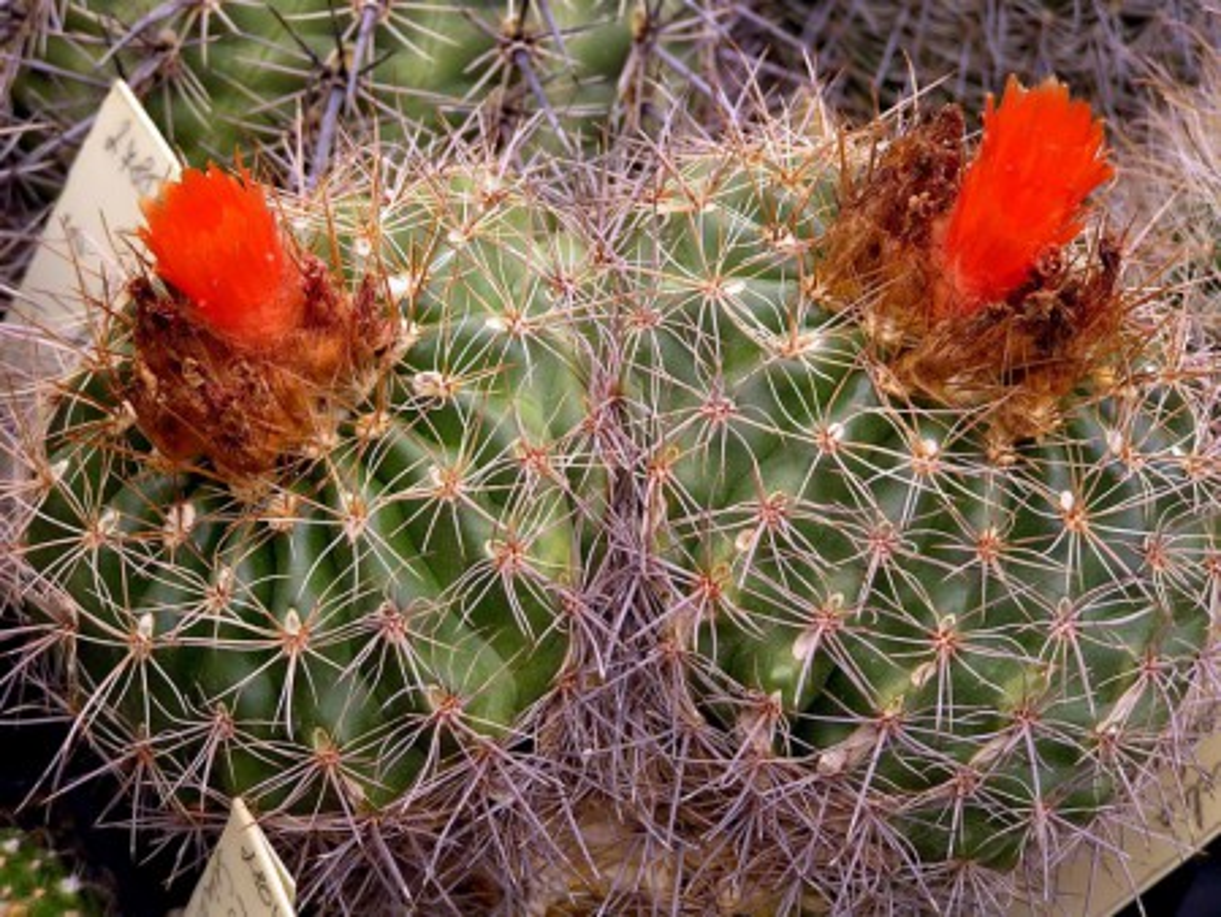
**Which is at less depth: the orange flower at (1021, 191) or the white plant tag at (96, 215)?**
the orange flower

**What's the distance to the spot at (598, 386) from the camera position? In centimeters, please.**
roughly 35.5 centimeters

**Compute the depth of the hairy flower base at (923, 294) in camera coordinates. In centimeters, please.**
roughly 34.6 centimeters

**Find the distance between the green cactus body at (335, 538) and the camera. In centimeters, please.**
roughly 34.2 centimeters

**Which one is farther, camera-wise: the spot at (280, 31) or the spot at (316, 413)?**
the spot at (280, 31)

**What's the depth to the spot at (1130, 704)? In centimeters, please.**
roughly 35.2 centimeters

